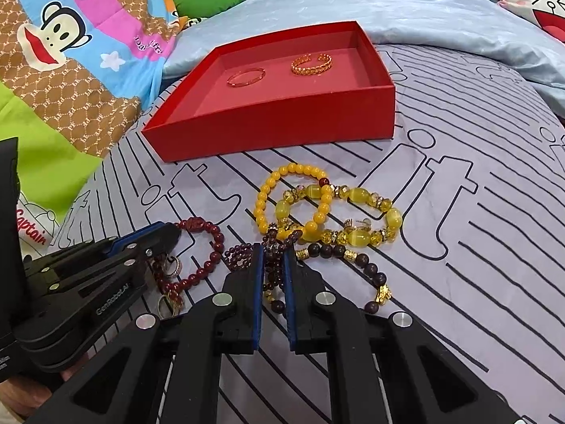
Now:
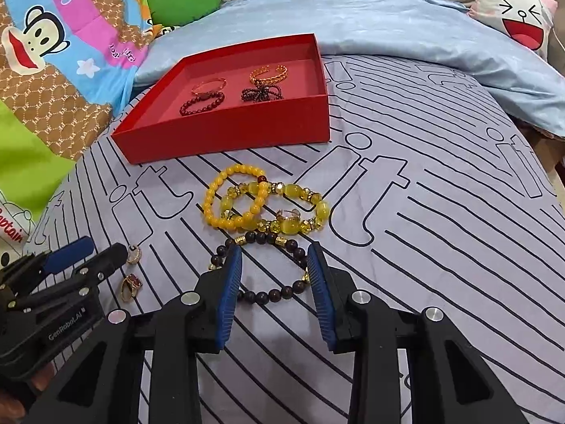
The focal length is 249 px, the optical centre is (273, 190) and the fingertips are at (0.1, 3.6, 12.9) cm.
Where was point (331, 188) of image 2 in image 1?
[399, 192]
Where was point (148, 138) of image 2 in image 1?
[184, 133]
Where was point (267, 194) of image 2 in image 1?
[331, 199]
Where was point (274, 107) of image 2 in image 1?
[331, 98]
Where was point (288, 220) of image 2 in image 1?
[357, 230]
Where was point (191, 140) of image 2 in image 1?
[234, 135]
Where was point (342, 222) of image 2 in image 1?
[414, 232]
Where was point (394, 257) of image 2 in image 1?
[469, 273]
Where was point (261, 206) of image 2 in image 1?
[326, 214]
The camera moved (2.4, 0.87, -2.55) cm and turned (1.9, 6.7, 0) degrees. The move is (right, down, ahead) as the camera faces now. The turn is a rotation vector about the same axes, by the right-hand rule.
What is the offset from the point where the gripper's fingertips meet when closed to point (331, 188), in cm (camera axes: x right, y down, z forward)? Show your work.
In image 1: (399, 192)
Lens distortion: too large to triangulate
Depth ≈ 19.5 cm
Right of the camera = (x - centre x) · depth / focal length = (331 - 273) · 19.5 / 249 = 4.5 cm
Down from the camera = (y - centre y) · depth / focal length = (188 - 190) · 19.5 / 249 = -0.2 cm
Offset = (right, down, depth) - fingertips = (4.5, -0.2, 19.5) - (0.1, 3.6, 12.9) = (4.4, -3.8, 6.6) cm
Is that point where the fingertips would close? no
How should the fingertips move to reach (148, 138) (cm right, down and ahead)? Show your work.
In image 1: (184, 133)
Lens distortion: too large to triangulate
Depth ≈ 23.7 cm
Right of the camera ≈ -13.3 cm
Down from the camera ≈ -5.5 cm
Offset = (right, down, depth) - fingertips = (-13.3, -5.5, 23.7) - (0.1, 3.6, 12.9) = (-13.4, -9.1, 10.8) cm
Is that point where the fingertips would close? no
